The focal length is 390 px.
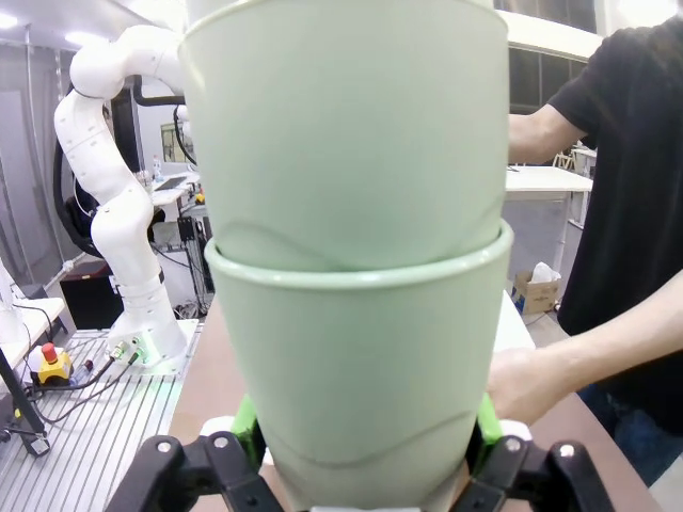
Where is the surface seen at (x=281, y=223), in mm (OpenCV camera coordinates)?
(-11, -8, 68)

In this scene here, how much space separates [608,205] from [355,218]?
0.624 meters

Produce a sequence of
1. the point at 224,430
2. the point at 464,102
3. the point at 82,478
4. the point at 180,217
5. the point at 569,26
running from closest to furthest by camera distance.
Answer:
the point at 464,102
the point at 224,430
the point at 82,478
the point at 180,217
the point at 569,26

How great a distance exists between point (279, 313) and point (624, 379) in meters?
0.690

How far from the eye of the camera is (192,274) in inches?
88.77

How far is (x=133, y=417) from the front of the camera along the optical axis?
67.4cm

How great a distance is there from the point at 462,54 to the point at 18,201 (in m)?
4.229

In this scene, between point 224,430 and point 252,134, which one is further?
point 224,430

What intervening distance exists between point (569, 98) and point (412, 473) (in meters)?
0.649

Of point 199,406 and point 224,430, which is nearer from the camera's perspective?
point 224,430

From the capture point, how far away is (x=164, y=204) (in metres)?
2.172

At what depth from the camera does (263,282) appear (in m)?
0.070

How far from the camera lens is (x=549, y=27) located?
471.1 centimetres

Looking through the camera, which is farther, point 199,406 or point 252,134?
point 199,406

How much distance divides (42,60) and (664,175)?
4875mm

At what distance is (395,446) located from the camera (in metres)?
0.084

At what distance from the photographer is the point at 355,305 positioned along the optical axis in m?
0.068

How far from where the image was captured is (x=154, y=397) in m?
0.732

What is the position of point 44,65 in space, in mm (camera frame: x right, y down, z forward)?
(-3228, -2228, 2808)

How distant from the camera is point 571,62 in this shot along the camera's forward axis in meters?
5.044

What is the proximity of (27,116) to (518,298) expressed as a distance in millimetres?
4734

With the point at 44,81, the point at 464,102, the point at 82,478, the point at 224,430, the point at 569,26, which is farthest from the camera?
the point at 569,26

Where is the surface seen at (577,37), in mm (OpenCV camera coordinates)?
(3951, -3905, 4697)
